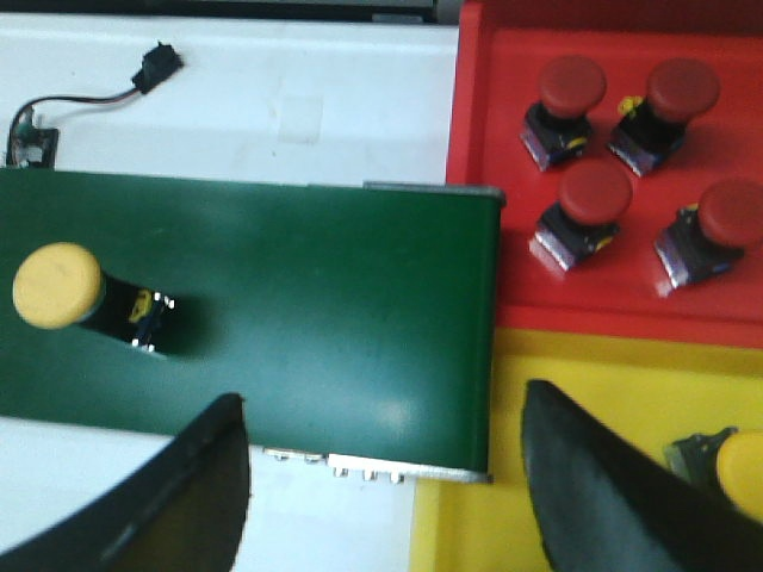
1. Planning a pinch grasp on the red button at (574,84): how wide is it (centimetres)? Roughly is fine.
approx. 4 cm
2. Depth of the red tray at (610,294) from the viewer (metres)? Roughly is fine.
approx. 0.36 m
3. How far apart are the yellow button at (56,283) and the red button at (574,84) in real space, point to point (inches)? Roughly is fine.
approx. 11 in
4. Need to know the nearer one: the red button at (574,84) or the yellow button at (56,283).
the yellow button
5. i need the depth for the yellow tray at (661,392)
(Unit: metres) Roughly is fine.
approx. 0.34 m
